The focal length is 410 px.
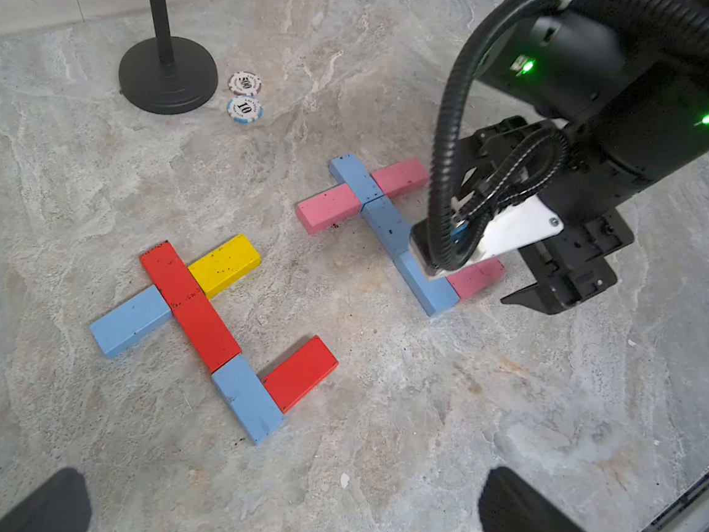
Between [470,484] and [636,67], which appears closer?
[636,67]

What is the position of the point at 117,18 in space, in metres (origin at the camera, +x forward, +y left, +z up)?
(0.483, 0.312, 0.303)

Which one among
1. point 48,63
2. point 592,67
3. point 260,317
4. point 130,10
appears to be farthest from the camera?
point 130,10

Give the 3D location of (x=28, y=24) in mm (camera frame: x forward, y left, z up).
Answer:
(459, 424, 293)

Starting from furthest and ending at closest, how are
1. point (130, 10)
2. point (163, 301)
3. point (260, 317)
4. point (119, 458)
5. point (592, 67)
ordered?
1. point (130, 10)
2. point (260, 317)
3. point (163, 301)
4. point (119, 458)
5. point (592, 67)

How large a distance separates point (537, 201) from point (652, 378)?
0.244 metres

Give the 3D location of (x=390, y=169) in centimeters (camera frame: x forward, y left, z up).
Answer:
(45.7, -3.4, 9.8)

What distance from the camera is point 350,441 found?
0.335 metres

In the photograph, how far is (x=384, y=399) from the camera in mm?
357

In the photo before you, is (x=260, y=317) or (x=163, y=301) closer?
(x=163, y=301)

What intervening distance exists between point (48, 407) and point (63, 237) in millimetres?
144

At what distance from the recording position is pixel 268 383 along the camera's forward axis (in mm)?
325

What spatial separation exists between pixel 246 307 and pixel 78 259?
0.158 metres

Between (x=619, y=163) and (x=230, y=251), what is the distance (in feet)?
0.934

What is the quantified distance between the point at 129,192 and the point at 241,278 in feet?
0.476

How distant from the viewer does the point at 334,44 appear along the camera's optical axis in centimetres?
55.0

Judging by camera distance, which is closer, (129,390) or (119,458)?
(119,458)

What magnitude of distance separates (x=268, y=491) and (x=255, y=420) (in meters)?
0.047

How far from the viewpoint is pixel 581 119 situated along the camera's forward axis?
0.735ft

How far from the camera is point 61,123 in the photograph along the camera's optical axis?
396 mm

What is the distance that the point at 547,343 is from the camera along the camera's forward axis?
422mm

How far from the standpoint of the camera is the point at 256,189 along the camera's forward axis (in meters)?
0.418

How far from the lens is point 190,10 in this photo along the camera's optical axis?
0.518m
